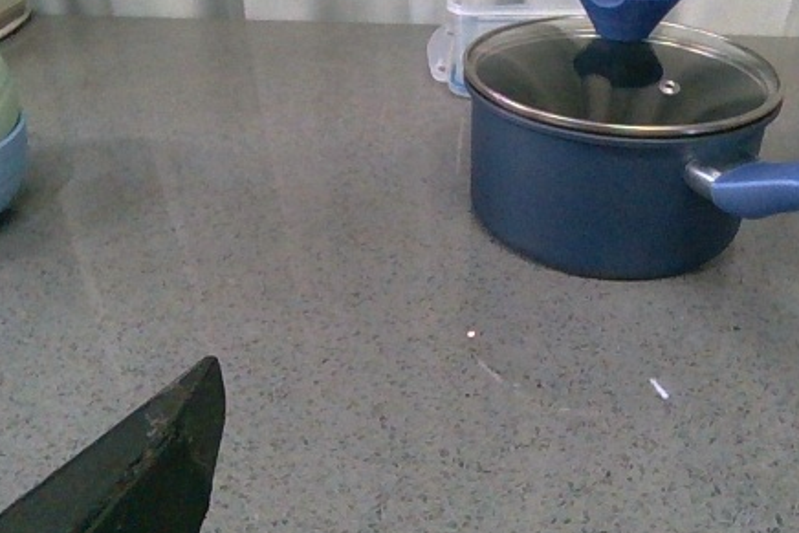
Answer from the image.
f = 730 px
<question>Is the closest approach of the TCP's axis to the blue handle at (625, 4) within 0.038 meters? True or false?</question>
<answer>False.</answer>
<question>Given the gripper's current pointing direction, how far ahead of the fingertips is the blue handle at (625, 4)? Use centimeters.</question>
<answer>29.3 centimeters.</answer>
